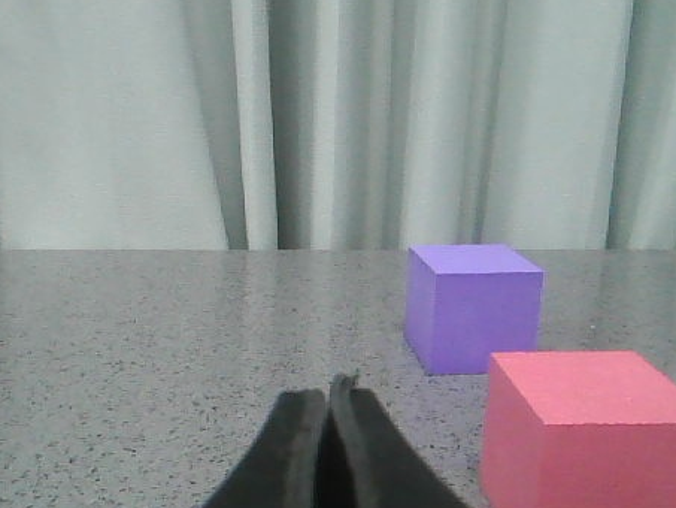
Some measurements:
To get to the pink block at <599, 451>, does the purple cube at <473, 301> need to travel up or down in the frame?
Down
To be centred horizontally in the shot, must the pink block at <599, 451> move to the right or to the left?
Left
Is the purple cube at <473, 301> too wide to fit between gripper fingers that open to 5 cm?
Yes
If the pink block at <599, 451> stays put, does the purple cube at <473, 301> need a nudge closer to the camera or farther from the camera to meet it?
Closer
